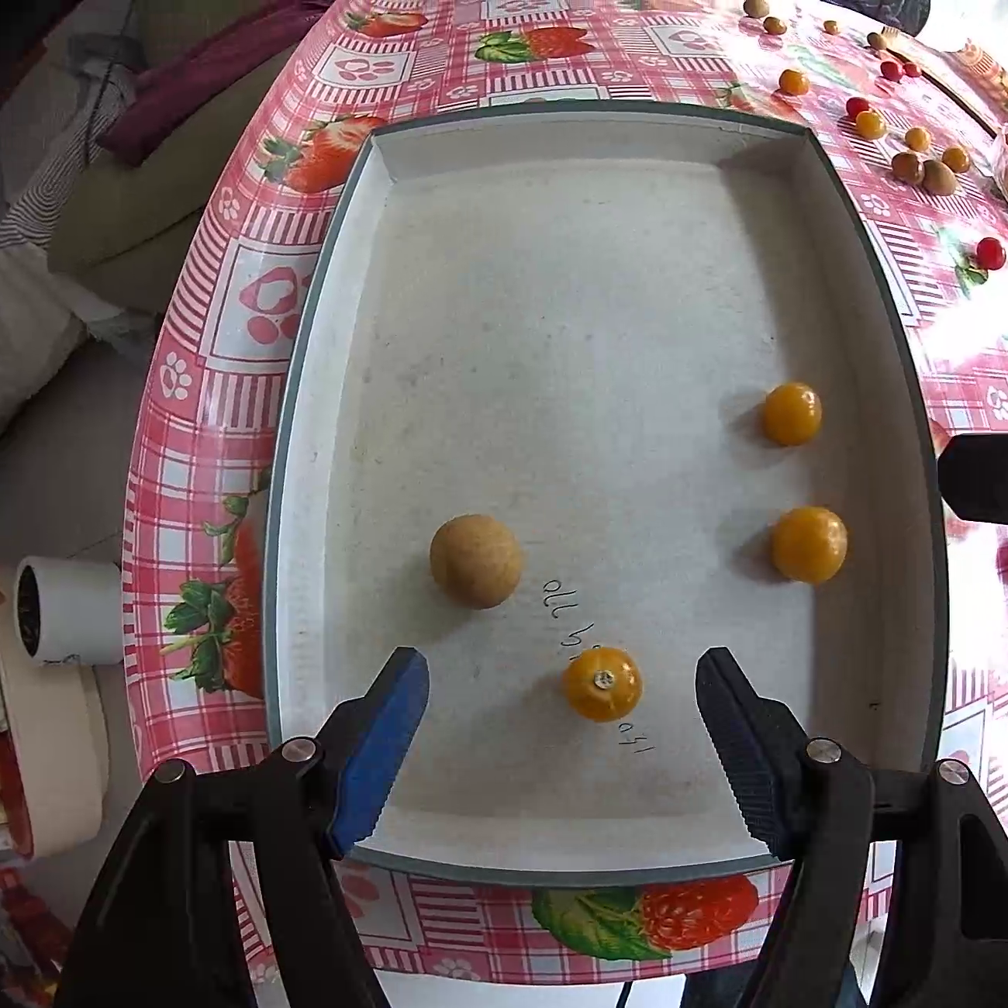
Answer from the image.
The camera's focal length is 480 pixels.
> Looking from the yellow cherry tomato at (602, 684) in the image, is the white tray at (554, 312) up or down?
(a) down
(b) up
(b) up
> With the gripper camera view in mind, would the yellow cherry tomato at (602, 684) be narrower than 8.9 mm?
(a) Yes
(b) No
(b) No
